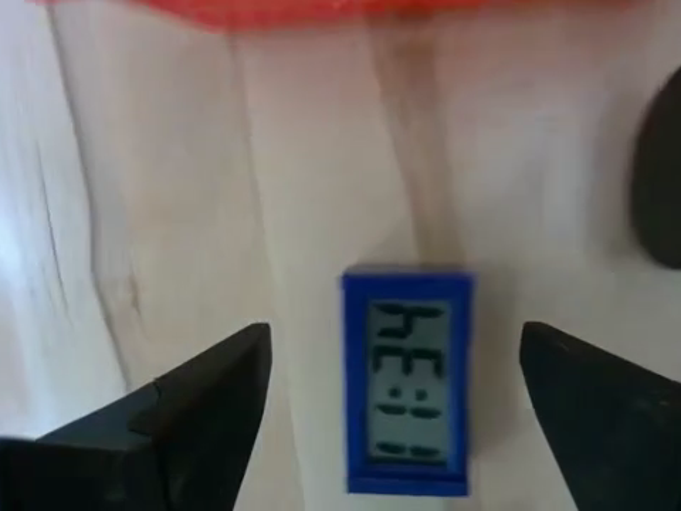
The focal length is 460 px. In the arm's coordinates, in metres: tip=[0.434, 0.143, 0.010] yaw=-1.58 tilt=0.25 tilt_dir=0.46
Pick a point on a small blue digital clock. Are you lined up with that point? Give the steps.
Small blue digital clock: pixel (409, 382)
Spot straight below the gripper: (401, 326)
Offset right in the picture ~ 0.002 m
Offset up in the picture ~ -0.015 m
Picture right, in the arm's axes = (cos(yaw), sin(yaw)) = (cos(-1.58), sin(-1.58)) = (-0.009, -1.000)
Picture up, in the arm's axes = (-sin(yaw), cos(yaw)) = (1.000, -0.009)
Move = offset right * picture right + offset up * picture up = 0.002 * (-0.009, -1.000) + (-0.015) * (1.000, -0.009) = (-0.015, -0.002) m
New position = tip + move = (0.434, 0.143) + (-0.015, -0.002) = (0.419, 0.141) m
Distance to move = sqrt((-0.015)**2 + (-0.002)**2) = 0.015 m
Lined up (within 0.02 m)? 0.015 < 0.02, so yes
